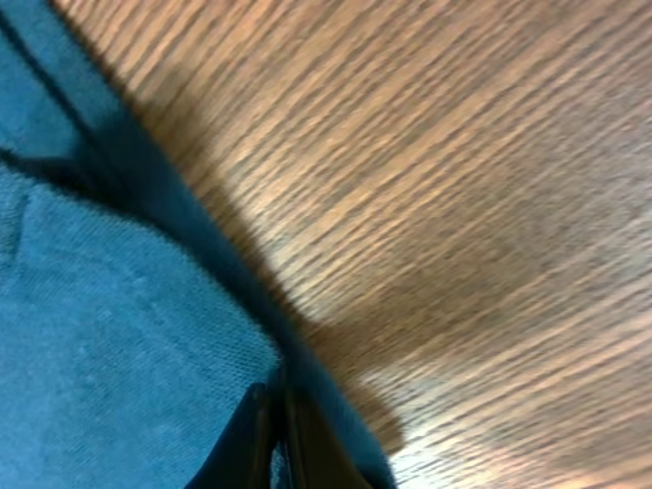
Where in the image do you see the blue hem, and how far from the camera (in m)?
[87,313], 0.109 m

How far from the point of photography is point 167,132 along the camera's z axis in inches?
3.73

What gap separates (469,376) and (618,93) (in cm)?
5.9

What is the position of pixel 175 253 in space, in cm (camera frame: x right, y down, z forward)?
(-3.5, 0.2, 9.9)

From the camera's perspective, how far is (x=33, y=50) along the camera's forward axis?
0.312 feet

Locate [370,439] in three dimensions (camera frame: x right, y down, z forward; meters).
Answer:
(0.010, 0.045, 0.103)

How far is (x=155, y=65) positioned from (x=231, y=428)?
7.5 centimetres

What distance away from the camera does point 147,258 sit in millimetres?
100

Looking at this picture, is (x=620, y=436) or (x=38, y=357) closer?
(x=620, y=436)

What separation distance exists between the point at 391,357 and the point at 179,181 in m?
0.06

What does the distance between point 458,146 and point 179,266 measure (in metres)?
0.07

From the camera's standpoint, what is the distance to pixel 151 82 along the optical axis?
0.303 ft

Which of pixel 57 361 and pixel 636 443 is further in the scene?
pixel 57 361

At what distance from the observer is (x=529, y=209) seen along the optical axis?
0.279ft

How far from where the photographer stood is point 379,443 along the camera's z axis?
0.10 meters

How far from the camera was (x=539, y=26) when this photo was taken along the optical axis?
7.7 cm

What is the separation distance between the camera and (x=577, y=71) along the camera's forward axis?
78mm

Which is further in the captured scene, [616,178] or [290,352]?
[290,352]
